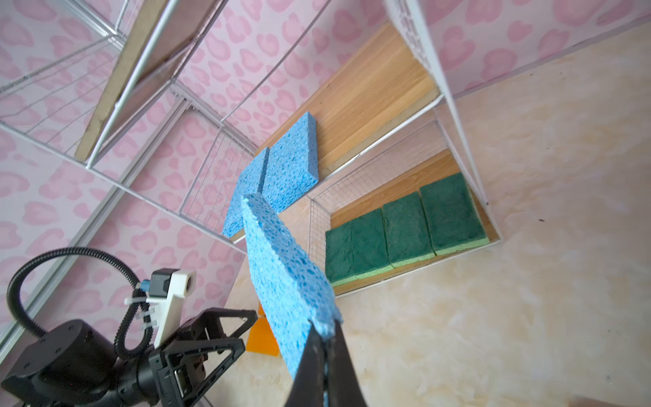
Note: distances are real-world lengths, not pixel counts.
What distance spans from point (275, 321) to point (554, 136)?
0.451 m

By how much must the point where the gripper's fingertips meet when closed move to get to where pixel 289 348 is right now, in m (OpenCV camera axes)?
(-0.015, 0.014, 0.015)

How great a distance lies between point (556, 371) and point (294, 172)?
33.0 centimetres

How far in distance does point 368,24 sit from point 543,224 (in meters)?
0.450

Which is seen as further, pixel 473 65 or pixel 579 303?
pixel 473 65

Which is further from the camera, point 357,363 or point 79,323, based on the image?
point 357,363

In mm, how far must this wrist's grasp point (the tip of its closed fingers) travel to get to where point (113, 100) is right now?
224

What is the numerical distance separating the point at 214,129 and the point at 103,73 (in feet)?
1.015

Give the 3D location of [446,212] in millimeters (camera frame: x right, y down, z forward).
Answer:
(189, 11, 354)

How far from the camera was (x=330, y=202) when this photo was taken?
0.612m

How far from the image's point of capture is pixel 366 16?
456 millimetres

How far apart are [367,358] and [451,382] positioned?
12.3 cm

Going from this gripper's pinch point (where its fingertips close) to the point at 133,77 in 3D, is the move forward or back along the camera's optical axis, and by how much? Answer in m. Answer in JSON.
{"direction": "forward", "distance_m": 0.072}

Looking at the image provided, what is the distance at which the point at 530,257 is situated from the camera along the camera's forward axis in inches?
11.37

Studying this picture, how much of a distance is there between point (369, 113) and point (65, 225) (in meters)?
0.776

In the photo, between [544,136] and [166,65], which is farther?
[544,136]

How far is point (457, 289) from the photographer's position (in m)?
0.326

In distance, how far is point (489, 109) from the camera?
429mm

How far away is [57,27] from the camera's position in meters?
0.585

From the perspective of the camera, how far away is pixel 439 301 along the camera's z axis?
0.333 metres

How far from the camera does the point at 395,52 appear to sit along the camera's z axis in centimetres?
24.1

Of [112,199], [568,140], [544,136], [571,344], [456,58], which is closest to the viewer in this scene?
[571,344]

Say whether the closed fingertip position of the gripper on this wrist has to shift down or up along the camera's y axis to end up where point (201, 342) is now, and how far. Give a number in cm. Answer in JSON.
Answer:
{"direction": "down", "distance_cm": 10.1}

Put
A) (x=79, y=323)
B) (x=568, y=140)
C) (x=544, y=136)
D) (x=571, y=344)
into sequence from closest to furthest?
(x=571, y=344) → (x=79, y=323) → (x=568, y=140) → (x=544, y=136)

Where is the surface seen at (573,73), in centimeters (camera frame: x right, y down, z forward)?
(39.6, -19.6, 36.2)

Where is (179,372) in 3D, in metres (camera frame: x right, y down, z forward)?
(-0.158, 0.172, 0.249)

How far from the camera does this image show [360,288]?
42.6cm
